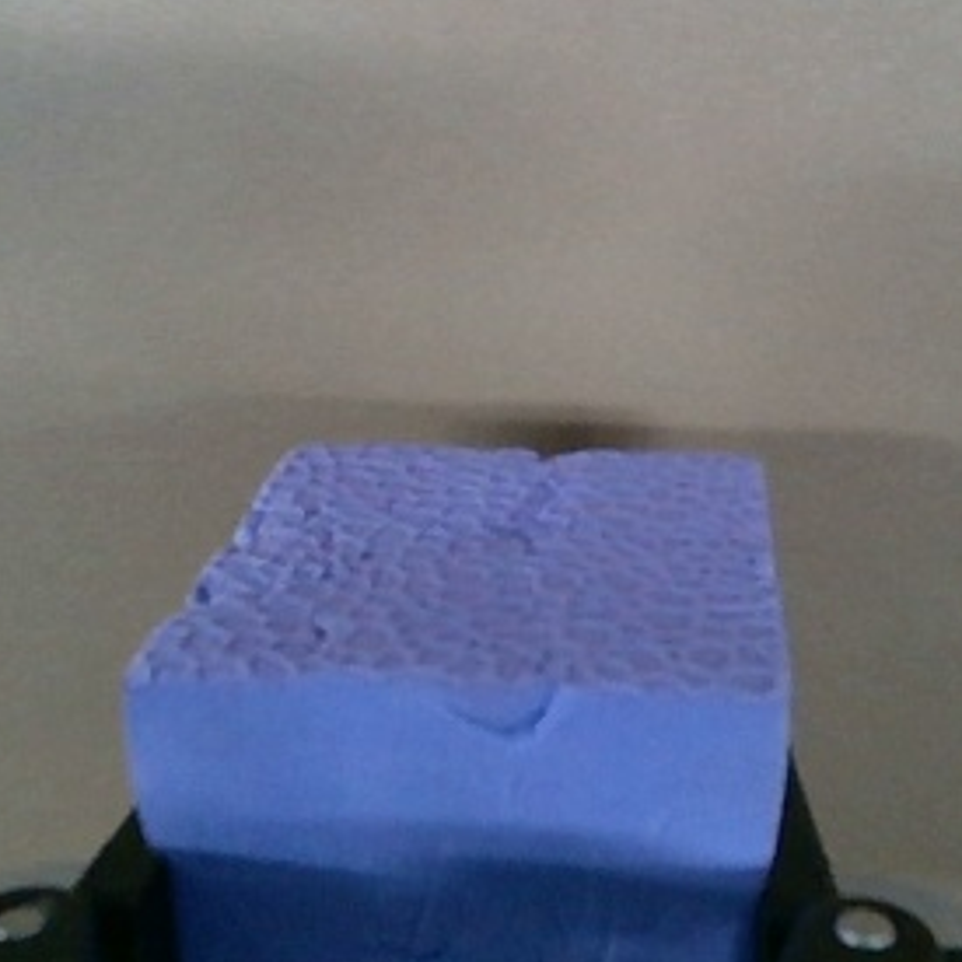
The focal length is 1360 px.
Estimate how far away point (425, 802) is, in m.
0.121
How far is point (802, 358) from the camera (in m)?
0.201
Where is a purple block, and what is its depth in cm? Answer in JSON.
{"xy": [456, 725], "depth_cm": 11.9}
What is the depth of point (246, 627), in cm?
12.8
